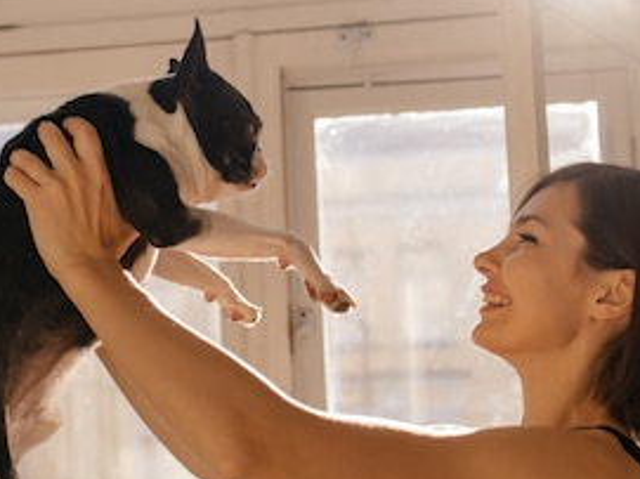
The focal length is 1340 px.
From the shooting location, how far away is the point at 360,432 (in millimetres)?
1036

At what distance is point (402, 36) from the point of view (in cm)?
238

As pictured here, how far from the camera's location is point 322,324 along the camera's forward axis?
7.90 feet

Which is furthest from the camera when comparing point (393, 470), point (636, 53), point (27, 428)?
point (636, 53)

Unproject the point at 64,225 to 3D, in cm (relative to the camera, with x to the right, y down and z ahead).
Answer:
(-20, -1, 106)

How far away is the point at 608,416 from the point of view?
1207mm

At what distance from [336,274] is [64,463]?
604 millimetres

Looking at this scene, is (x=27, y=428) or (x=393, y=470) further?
(x=27, y=428)

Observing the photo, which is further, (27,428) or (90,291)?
(27,428)

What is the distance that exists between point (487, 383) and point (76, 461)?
2.47 feet

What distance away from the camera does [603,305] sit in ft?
3.87

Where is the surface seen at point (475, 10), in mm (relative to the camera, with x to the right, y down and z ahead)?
(266, -394, 2376)

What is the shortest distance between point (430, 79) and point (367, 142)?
6.2 inches

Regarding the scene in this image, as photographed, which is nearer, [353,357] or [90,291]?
[90,291]

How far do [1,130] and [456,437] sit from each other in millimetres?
1654

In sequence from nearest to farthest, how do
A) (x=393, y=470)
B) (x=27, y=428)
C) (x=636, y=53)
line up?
(x=393, y=470)
(x=27, y=428)
(x=636, y=53)

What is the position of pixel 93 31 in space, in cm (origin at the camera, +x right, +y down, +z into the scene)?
(-41, -37, 241)

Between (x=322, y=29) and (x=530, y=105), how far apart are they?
808 mm

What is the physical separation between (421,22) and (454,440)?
56.4 inches

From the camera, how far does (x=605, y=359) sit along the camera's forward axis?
1205 millimetres

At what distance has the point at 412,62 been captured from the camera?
2.39m

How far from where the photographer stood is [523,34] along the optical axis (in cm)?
166

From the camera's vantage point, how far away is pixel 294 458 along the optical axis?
1.00 metres
